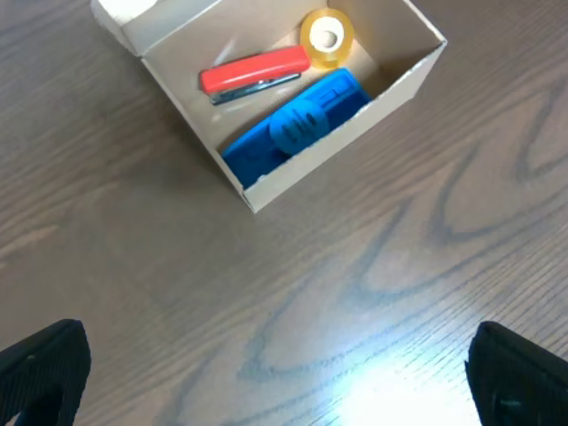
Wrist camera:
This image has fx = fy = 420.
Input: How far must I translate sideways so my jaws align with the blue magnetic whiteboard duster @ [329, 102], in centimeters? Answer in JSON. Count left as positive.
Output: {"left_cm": -5.0}
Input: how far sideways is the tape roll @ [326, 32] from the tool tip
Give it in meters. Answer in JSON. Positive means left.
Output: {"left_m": -0.050}
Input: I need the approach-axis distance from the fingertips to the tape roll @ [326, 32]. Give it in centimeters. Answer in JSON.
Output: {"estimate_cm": 36.0}
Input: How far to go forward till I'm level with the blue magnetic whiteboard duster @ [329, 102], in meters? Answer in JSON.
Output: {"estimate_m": 0.306}
